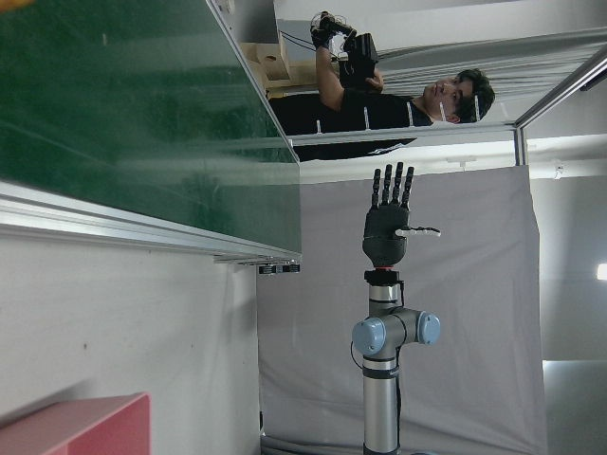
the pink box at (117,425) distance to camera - 20 inches
